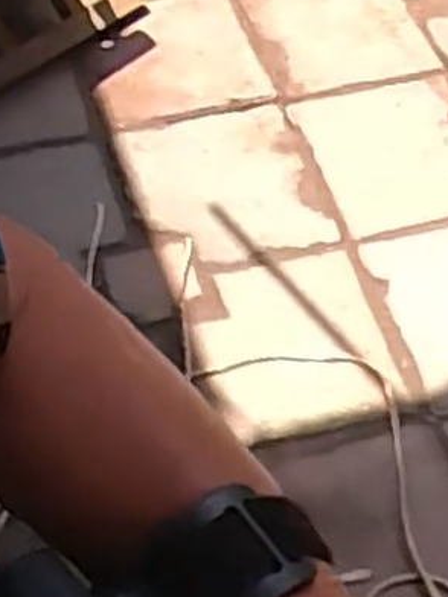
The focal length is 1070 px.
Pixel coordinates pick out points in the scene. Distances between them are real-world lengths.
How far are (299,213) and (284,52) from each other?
209mm

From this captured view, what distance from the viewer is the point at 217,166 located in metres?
1.152

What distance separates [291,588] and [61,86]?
985mm

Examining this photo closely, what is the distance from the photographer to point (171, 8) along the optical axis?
1.283m

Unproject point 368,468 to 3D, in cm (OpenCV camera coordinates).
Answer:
(12.7, 15.0, 96.5)

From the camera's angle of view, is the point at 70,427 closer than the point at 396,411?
Yes

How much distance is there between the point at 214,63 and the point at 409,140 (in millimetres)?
242

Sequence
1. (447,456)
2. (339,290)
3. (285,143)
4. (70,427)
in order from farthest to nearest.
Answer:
(285,143) → (339,290) → (447,456) → (70,427)

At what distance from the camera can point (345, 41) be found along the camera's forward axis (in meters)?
1.272

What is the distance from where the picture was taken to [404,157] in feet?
3.856

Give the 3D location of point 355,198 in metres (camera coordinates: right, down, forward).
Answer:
(0.139, -0.106, 1.143)

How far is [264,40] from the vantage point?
48.97 inches

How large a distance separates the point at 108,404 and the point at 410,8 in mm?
1116

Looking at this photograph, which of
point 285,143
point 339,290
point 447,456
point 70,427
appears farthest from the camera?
point 285,143

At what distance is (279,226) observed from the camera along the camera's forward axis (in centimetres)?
112.2

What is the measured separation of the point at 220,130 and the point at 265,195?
9.7 centimetres

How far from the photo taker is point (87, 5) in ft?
4.124

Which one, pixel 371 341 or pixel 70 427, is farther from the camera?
pixel 371 341

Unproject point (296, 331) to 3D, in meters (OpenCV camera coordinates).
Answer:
(0.069, 0.031, 1.044)

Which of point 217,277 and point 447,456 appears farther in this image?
point 217,277

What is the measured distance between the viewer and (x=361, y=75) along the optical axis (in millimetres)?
1244

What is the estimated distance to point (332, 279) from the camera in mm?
1072

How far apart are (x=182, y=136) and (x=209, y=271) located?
0.181 meters
